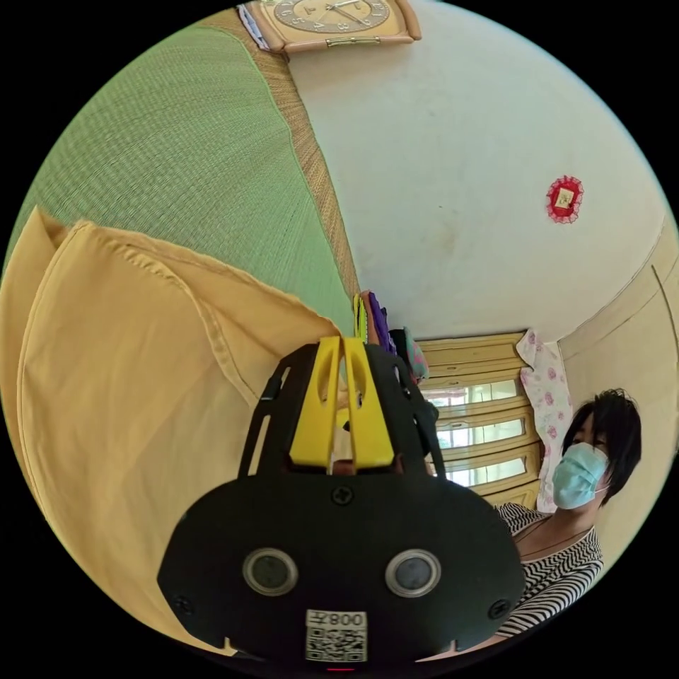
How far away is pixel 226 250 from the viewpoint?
0.658 feet

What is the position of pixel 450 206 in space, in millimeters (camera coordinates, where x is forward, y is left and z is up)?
(598, -429, 547)

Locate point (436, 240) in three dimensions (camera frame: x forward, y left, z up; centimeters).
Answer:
(76.1, -42.5, 46.8)

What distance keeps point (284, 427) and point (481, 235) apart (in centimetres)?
108.7

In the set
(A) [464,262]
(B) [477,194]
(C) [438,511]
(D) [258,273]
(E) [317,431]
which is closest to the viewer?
(C) [438,511]

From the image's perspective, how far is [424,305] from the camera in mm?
1238

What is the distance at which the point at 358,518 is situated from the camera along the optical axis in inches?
1.64

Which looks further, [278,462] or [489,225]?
[489,225]

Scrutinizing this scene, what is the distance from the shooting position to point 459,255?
0.84 meters

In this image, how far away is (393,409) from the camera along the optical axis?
3.06 inches

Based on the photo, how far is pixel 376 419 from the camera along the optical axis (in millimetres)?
75

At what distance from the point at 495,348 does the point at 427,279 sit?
1102mm

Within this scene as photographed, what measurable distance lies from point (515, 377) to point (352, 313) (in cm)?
158.7

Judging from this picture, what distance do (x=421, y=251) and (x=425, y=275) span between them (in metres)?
0.18

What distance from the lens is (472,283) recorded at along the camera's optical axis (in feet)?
3.40

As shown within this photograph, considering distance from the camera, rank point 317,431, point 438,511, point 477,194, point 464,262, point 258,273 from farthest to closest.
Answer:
point 464,262 > point 477,194 > point 258,273 > point 317,431 > point 438,511

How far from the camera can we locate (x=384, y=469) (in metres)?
0.06

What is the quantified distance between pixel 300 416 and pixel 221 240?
8.95 inches

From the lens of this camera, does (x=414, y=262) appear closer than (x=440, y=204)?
No

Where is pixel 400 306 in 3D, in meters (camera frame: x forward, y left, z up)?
(1.239, -0.381, 0.251)

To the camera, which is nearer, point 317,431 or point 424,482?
point 424,482

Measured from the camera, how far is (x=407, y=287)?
3.480 ft

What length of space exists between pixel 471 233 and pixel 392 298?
57.5 cm
